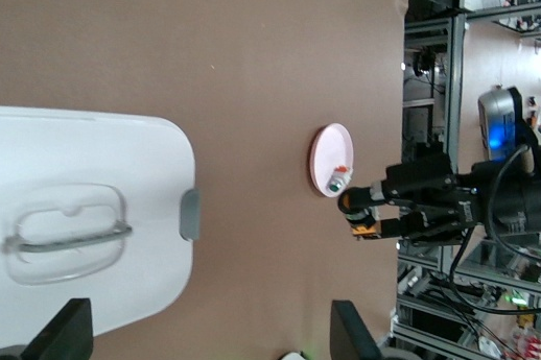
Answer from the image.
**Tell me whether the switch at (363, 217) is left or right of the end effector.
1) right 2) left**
1) right

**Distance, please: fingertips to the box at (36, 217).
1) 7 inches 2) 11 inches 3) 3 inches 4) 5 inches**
2) 11 inches

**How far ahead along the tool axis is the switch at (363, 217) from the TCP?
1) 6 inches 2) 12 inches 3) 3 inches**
2) 12 inches

